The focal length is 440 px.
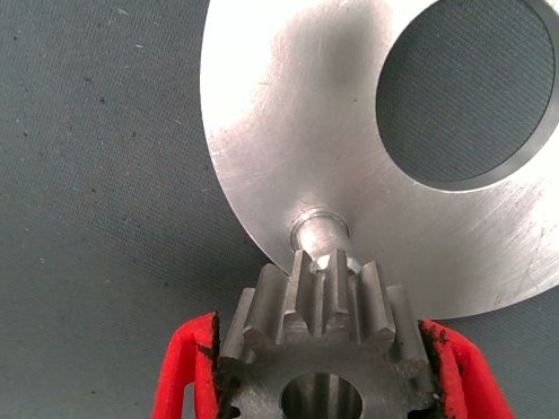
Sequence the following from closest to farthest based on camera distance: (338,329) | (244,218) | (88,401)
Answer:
(338,329)
(244,218)
(88,401)

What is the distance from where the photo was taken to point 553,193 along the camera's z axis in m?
0.125

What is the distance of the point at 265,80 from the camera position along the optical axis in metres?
0.110

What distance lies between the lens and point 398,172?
0.397 feet

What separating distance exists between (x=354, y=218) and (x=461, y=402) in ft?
0.203

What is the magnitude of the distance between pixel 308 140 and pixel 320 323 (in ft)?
0.178

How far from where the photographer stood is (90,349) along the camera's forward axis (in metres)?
0.146

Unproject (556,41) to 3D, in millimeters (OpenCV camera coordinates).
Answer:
(71, -43, 115)

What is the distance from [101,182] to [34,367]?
74mm

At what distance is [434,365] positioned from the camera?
0.078 meters

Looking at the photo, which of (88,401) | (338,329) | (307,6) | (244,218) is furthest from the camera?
(88,401)

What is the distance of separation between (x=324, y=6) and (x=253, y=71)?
22 mm

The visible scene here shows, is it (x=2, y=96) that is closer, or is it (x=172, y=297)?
(x=2, y=96)

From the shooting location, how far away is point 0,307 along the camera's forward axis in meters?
0.137

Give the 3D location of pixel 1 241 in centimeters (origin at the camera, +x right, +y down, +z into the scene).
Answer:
(-8.2, 0.9, 12.8)

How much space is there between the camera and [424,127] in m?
0.122

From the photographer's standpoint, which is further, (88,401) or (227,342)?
(88,401)

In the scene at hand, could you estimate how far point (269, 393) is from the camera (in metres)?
0.079

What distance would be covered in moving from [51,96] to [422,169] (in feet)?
0.336

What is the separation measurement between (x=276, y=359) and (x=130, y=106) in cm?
7.7

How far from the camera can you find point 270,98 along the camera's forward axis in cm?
11.1

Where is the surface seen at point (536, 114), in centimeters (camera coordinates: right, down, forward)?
(7.1, -2.6, 12.3)

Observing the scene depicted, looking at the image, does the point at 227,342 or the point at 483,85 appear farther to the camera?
the point at 483,85
